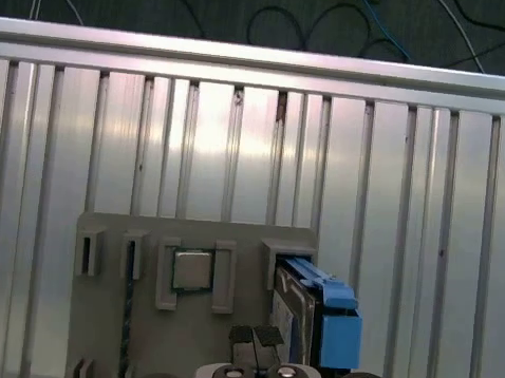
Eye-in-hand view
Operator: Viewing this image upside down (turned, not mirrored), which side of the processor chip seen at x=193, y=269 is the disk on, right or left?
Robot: Left.
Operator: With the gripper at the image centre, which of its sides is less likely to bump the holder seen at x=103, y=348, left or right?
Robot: Right.
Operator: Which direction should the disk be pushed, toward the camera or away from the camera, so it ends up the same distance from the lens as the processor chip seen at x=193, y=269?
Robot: Away from the camera.
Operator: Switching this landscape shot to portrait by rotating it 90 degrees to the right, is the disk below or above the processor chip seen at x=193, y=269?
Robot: Below.
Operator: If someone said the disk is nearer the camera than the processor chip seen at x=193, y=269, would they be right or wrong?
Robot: Right.
